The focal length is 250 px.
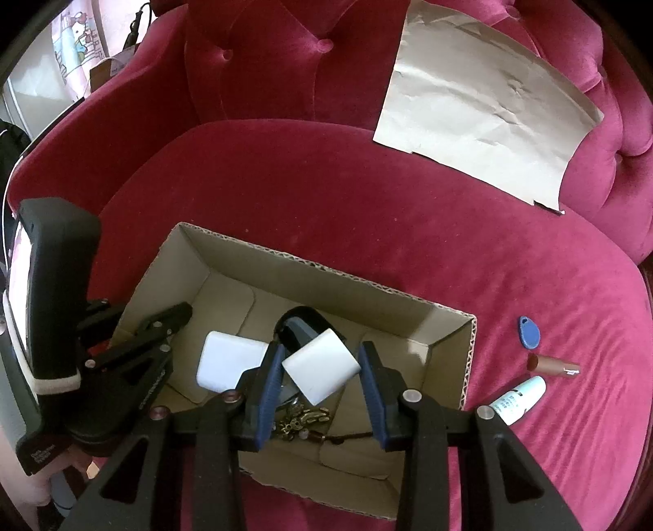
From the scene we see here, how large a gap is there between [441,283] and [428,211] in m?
0.083

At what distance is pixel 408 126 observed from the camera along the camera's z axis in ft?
0.919

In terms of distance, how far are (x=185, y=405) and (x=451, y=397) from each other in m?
0.183

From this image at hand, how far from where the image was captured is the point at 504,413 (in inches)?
5.25

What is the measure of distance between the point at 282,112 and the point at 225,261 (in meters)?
0.328

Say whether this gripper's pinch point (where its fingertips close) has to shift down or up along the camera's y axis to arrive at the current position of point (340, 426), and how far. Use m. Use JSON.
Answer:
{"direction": "down", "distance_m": 0.065}

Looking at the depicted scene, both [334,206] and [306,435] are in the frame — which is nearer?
[306,435]

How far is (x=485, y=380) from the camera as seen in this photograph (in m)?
0.165

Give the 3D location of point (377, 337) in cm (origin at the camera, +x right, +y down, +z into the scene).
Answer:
(4.2, 4.1, 18.5)

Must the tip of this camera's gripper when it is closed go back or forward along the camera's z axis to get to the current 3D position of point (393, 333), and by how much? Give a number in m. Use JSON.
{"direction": "forward", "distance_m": 0.053}

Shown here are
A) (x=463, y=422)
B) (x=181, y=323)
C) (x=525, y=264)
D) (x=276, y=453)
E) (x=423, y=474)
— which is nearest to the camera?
(x=423, y=474)

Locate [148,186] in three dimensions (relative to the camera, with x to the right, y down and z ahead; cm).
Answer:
(-26.3, -14.5, 29.4)

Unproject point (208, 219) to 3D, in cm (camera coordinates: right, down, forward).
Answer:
(-12.5, -6.9, 24.9)

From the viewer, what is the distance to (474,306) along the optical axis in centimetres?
19.3

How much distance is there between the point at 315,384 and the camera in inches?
4.36

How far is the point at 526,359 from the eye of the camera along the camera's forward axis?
0.545 ft

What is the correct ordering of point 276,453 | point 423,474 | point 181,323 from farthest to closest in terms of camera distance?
1. point 181,323
2. point 276,453
3. point 423,474

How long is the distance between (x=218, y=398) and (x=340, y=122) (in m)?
0.407

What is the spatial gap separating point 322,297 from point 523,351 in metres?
0.192

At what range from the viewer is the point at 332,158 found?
0.285m

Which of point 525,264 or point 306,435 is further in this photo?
point 525,264

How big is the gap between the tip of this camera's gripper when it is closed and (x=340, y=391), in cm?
5.9

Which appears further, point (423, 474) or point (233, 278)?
point (233, 278)

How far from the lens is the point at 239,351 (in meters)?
0.158

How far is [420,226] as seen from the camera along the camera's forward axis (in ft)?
0.762

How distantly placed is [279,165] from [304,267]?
20.0 cm

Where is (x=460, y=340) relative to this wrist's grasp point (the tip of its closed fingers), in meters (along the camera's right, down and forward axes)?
(0.080, -0.003, 0.001)
